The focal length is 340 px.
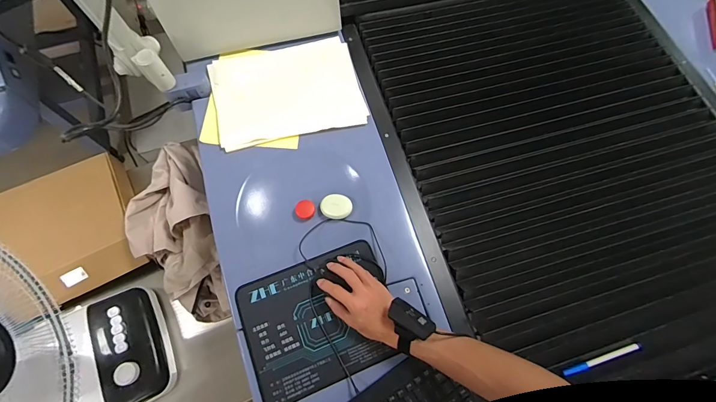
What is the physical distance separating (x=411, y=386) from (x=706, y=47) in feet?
3.50

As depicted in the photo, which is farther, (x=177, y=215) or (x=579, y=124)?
(x=579, y=124)

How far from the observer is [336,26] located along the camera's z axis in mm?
792

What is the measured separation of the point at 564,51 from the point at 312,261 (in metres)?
0.82

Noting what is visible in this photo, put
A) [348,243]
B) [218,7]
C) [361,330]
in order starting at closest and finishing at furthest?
[361,330]
[348,243]
[218,7]

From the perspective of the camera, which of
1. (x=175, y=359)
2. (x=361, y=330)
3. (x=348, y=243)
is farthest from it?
(x=175, y=359)

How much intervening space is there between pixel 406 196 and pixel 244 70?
1.495 ft

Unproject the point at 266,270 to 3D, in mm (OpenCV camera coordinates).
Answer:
(-165, 127, 622)

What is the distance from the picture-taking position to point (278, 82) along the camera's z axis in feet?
2.51

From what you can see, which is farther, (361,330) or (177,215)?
(177,215)

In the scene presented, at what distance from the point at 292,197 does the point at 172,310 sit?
1.515 feet

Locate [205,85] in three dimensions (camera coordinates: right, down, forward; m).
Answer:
(-0.330, -0.250, 0.742)

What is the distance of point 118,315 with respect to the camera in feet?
2.58

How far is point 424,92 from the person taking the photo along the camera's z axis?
0.80 metres

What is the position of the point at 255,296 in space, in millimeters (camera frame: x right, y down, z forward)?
(-180, 168, 603)

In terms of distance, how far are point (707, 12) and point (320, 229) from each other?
1.12 metres

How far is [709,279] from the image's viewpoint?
674mm

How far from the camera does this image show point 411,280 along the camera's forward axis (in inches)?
24.82

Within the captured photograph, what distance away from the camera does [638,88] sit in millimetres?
838

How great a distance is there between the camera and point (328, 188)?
702 millimetres

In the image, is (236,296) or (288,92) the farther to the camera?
(288,92)

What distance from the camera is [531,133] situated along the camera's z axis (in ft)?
2.65

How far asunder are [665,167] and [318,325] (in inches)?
32.03
